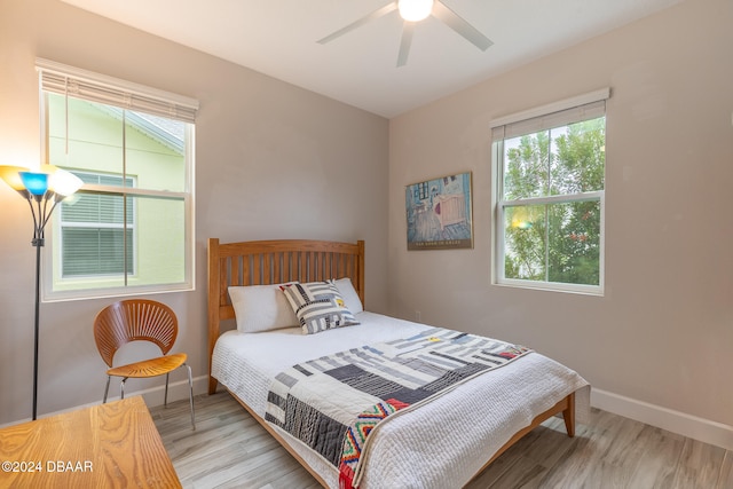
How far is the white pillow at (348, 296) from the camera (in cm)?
317.0
